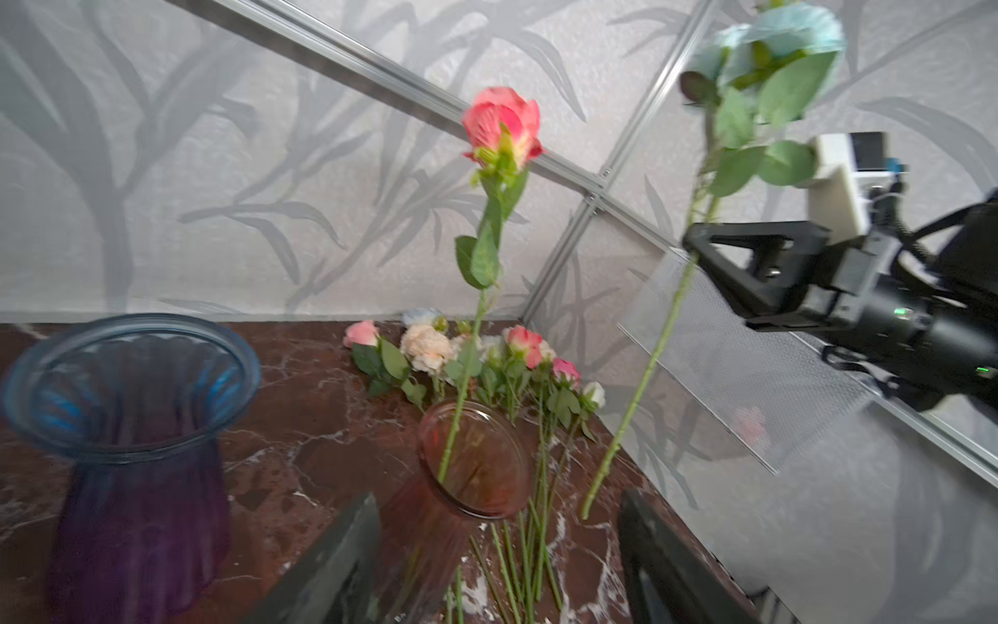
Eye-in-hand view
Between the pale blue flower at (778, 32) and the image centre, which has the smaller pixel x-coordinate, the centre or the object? the centre
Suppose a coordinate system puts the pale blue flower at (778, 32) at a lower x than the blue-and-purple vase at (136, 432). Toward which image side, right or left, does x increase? left
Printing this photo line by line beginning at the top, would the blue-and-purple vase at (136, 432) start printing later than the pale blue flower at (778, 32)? yes
